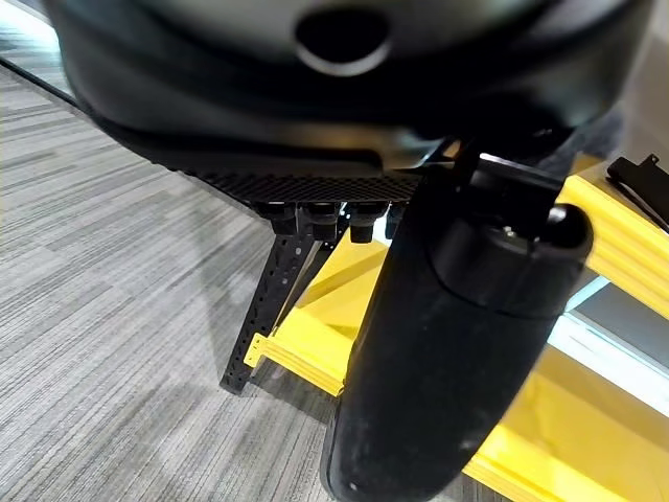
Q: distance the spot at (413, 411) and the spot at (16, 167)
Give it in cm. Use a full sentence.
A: Going straight from the spot at (413, 411) to the spot at (16, 167) covers 106.4 cm.
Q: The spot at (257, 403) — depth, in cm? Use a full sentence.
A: The distance from the camera to the spot at (257, 403) is 56.5 cm.
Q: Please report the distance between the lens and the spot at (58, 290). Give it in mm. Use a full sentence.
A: The spot at (58, 290) lies at roughly 570 mm from the camera.
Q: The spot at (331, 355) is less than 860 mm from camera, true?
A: Yes.
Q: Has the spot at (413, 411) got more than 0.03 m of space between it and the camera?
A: Yes.
